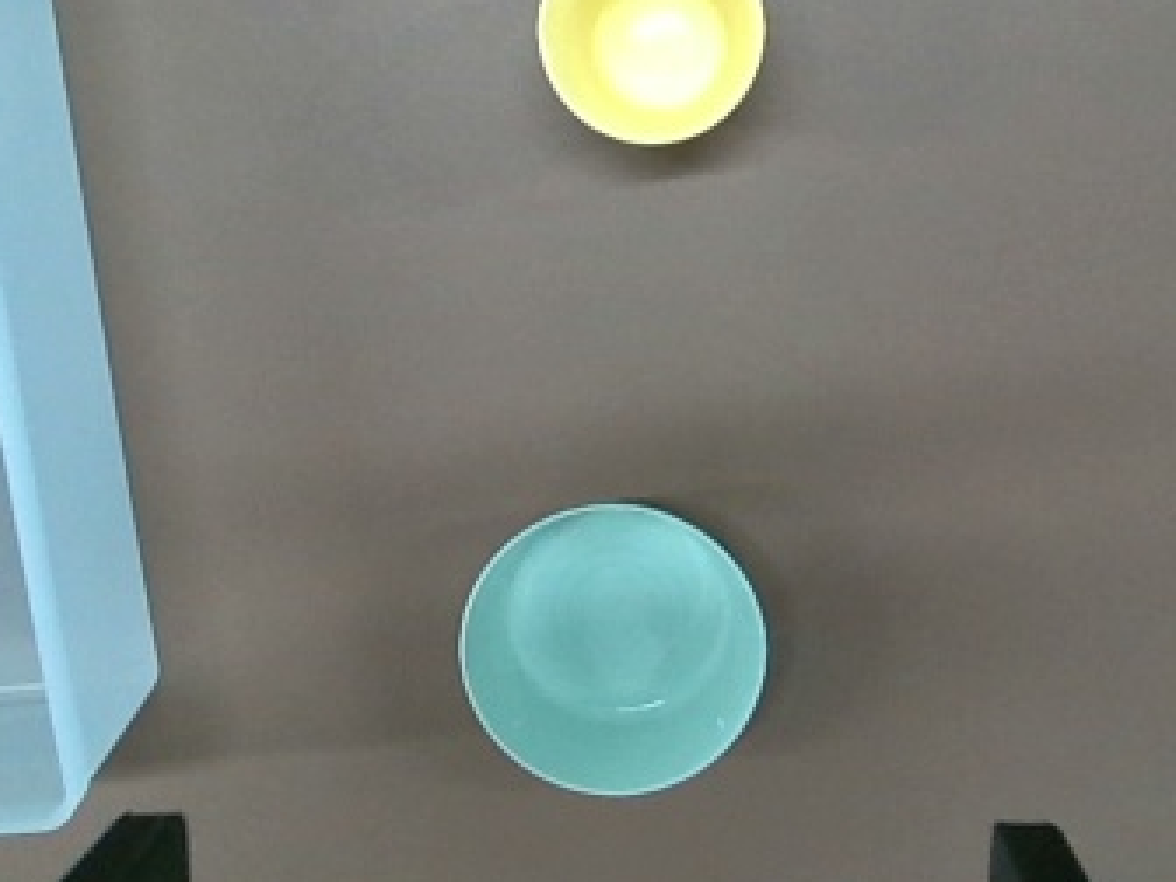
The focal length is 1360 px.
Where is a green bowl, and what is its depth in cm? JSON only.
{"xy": [614, 628], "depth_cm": 57.1}
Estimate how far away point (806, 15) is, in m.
0.533
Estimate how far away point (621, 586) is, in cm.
56.8
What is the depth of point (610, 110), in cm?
51.3
